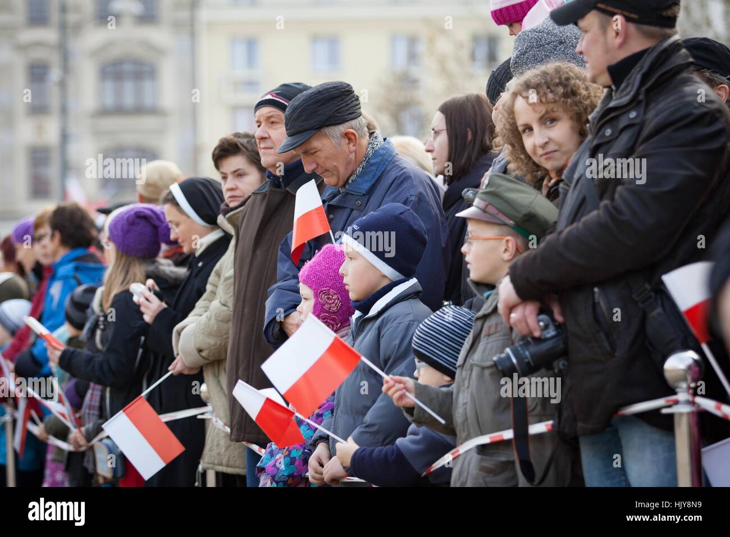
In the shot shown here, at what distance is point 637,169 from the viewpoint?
22.8ft

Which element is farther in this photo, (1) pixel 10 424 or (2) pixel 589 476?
(1) pixel 10 424

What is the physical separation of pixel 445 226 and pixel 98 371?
3776mm

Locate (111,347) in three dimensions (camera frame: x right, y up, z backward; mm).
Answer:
(-1501, -470, -13461)

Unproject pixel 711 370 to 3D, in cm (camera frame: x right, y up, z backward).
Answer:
(107, -31, -700)

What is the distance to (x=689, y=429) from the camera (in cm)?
669

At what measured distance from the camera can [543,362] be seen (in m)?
7.09

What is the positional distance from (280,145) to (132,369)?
2.67 m

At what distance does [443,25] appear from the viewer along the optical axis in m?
65.7

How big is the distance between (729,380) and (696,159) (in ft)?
2.27

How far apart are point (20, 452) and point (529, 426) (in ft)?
31.9

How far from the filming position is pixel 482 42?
252 ft

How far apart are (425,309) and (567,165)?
4.21 feet

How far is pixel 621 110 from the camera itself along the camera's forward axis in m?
7.23

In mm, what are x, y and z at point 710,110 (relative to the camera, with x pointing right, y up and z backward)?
(1045, 479, -6887)

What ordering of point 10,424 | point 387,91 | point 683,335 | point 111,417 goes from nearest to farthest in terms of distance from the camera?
point 683,335
point 111,417
point 10,424
point 387,91

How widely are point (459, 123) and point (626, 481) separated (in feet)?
14.8

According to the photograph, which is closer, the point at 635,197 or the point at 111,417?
the point at 635,197

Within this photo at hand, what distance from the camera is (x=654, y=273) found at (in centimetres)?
702

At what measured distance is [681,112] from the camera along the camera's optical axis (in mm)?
6891

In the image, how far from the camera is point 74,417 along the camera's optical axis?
579 inches

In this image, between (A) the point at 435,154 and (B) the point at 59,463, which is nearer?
(A) the point at 435,154

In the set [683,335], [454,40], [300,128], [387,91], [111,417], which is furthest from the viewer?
[387,91]
